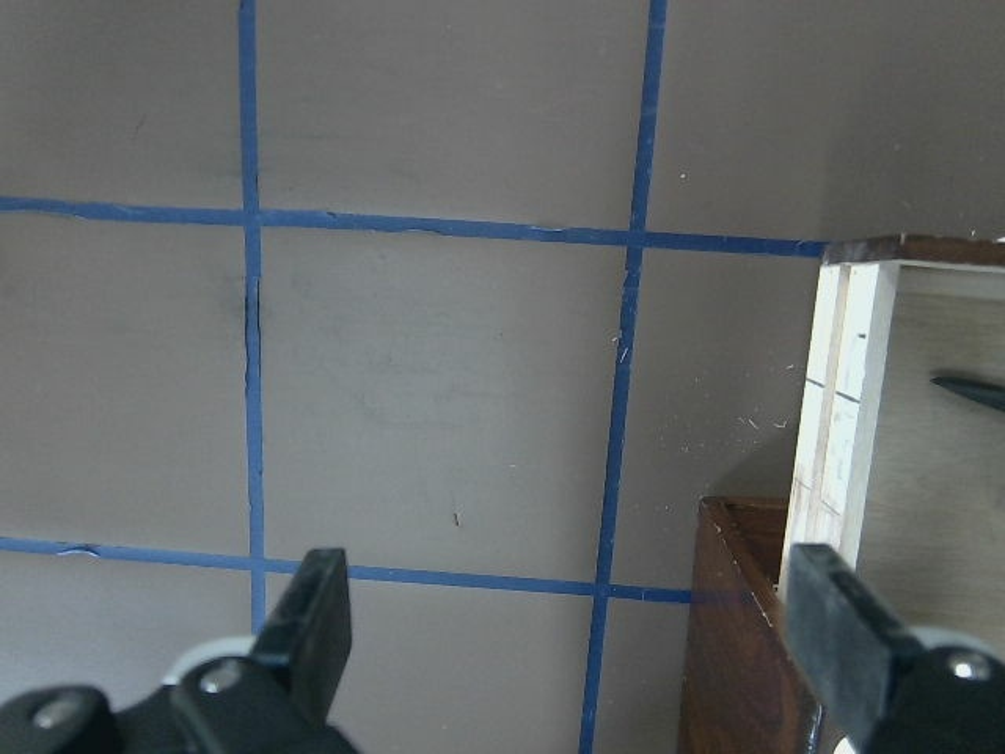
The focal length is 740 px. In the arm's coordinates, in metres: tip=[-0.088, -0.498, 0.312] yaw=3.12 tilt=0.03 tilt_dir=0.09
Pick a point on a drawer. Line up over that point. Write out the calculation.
Drawer: pixel (848, 395)
Where the gripper would land: (557, 334)
Error right in the image ≈ 0.119 m
Error up in the image ≈ -0.003 m
Image right, in the arm's axes = (cos(yaw), sin(yaw)) = (cos(3.12), sin(3.12)) = (-1.000, 0.022)
Image up, in the arm's axes = (-sin(yaw), cos(yaw)) = (-0.022, -1.000)
Move = error right × image right + error up × image up = 0.119 × (-1.000, 0.022) + (-0.003) × (-0.022, -1.000) = (-0.119, 0.006) m
Target = tip + move = (-0.088, -0.498) + (-0.119, 0.006) = (-0.207, -0.492) m
Distance to move = √((-0.119)² + 0.006²) = 0.119 m
Already lined up (within 0.02 m)? 0.119 ≥ 0.02, so no
